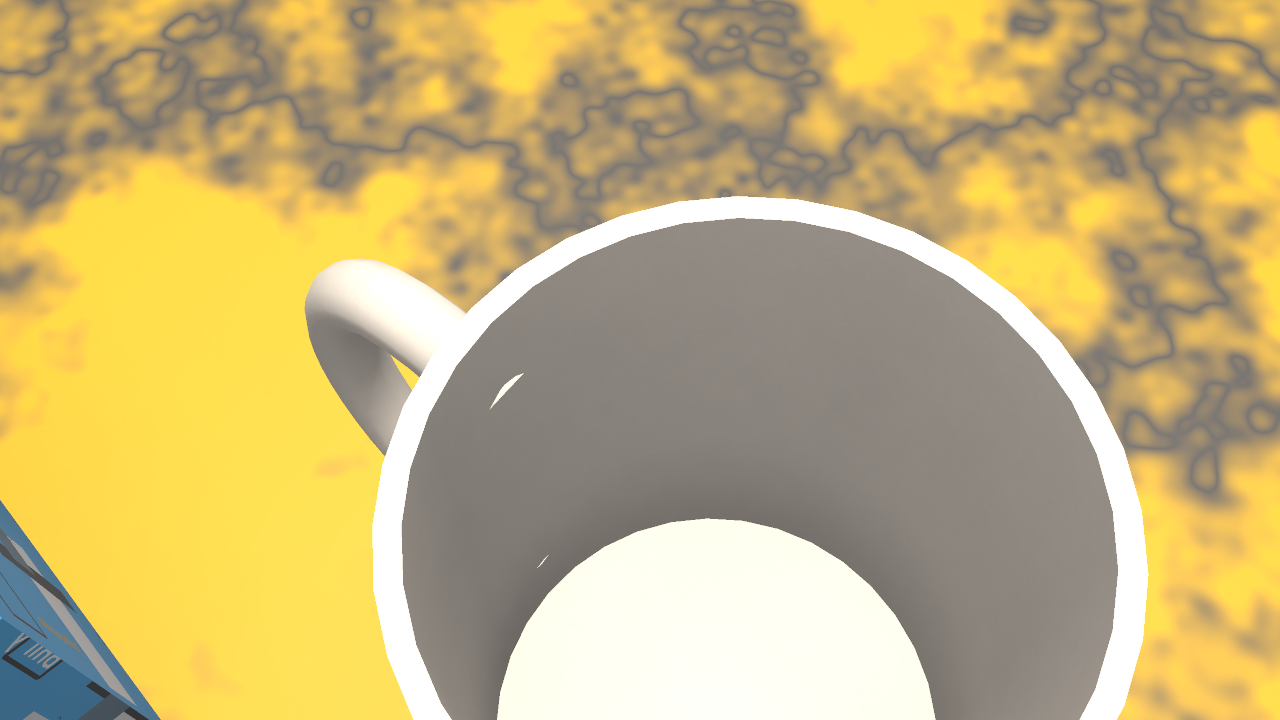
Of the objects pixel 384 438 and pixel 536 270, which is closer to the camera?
pixel 536 270

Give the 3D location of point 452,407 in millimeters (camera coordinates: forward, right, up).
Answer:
(155, -21, -5)

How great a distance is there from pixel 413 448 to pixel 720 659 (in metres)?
0.106

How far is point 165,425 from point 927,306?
0.159 m

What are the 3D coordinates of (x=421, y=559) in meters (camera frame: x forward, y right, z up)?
(0.155, -0.024, -0.022)

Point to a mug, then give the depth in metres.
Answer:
(738, 480), 0.230 metres

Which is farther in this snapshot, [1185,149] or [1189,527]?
[1185,149]

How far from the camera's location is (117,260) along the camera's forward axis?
0.277m

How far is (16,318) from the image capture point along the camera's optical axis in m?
0.271

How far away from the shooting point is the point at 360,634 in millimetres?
242

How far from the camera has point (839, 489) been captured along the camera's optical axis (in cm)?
22.0

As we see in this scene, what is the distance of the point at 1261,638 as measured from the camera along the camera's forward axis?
24.1 centimetres

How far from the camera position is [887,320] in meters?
0.171

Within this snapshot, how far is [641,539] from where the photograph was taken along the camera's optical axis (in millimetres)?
246

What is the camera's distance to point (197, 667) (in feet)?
0.786

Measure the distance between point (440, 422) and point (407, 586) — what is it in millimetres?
20

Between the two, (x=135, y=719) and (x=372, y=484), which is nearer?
(x=135, y=719)

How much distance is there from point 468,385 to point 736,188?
13.9 centimetres
